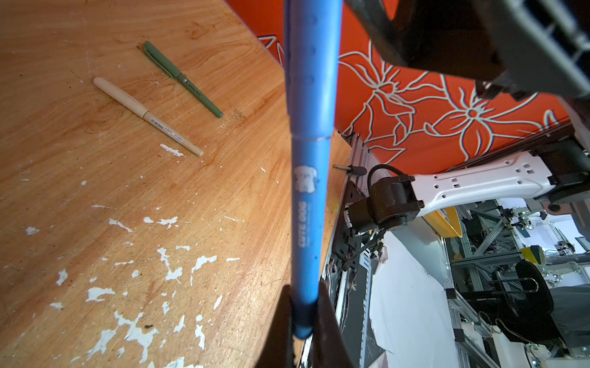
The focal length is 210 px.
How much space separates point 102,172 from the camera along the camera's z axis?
8.66 inches

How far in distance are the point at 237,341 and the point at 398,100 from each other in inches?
24.49

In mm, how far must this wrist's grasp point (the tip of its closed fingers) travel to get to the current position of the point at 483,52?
136

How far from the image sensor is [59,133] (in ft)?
0.688

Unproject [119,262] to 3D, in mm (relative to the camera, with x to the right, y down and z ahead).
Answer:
(-176, 79, 201)

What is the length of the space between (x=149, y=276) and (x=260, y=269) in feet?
0.423

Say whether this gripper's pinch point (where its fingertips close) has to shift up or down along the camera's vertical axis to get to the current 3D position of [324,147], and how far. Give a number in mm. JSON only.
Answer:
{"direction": "up", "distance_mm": 58}

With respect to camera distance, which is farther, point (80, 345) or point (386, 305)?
point (386, 305)

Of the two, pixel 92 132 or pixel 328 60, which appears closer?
pixel 328 60

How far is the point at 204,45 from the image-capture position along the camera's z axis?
1.284 feet

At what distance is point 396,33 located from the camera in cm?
11.7

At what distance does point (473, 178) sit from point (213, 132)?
17.09 inches

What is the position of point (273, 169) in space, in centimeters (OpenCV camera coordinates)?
(-4.7, -1.3, 38.1)

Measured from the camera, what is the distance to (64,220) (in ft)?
0.620

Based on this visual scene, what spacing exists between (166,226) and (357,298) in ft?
1.123

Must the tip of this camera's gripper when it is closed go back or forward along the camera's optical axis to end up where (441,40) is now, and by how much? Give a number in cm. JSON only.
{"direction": "forward", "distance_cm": 2.1}

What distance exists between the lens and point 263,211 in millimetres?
331

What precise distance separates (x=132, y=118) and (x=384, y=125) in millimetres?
612

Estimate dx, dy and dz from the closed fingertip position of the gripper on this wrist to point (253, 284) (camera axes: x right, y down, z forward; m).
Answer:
(-0.061, 0.083, 0.182)

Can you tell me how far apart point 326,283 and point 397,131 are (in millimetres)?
485

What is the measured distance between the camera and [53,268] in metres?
0.175

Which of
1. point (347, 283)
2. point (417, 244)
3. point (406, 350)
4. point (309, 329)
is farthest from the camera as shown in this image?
point (417, 244)

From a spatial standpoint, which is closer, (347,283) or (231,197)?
(231,197)

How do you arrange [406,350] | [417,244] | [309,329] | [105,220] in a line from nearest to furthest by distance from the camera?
[309,329] → [105,220] → [406,350] → [417,244]

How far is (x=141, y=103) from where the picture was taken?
10.38 inches

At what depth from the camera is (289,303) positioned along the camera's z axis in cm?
7.9

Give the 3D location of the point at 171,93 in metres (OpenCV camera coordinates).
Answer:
(-0.192, -0.117, 0.308)
